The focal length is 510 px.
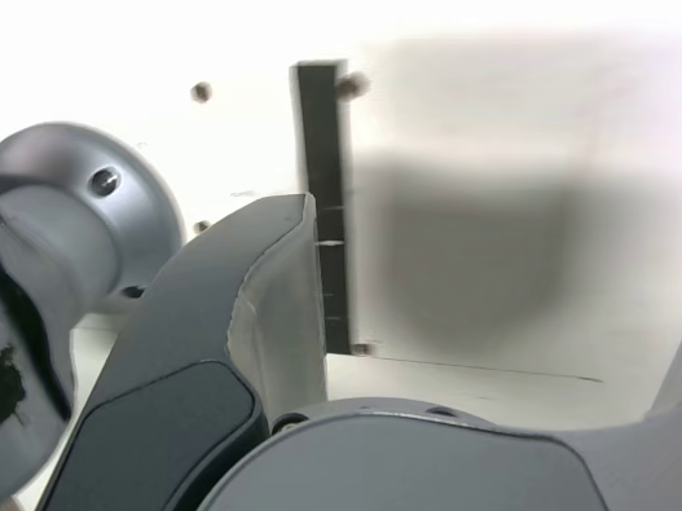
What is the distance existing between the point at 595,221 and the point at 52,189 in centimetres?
23.2

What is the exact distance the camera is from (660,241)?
8.37 inches

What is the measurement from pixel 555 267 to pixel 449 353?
6.9cm

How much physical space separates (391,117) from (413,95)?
0.039 feet

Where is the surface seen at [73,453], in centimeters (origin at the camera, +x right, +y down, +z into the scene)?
(-3.5, 2.6, 6.4)

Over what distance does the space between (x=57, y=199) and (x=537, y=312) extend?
0.222 m

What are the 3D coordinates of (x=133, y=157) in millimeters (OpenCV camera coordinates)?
(-96, -45, 226)

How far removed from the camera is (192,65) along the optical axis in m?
0.203

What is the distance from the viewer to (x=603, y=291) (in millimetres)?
229

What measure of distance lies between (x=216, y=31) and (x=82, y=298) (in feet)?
0.402

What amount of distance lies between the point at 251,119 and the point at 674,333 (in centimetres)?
20.9

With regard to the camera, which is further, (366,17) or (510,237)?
(510,237)

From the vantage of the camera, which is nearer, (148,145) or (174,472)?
(174,472)

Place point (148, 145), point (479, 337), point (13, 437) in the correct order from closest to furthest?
point (13, 437), point (148, 145), point (479, 337)

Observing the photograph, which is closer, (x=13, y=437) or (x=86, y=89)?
(x=13, y=437)

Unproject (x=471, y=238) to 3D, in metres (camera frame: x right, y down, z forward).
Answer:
(0.057, -0.007, 0.225)

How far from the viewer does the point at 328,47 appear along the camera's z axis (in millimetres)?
192

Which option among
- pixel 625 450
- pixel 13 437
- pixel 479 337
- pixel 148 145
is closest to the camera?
pixel 625 450

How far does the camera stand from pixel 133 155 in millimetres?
227

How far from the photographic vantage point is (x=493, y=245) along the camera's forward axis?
22.5cm

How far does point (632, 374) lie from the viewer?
0.819 ft

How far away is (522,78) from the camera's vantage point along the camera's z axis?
0.188m

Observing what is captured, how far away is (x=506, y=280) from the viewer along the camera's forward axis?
0.765 ft
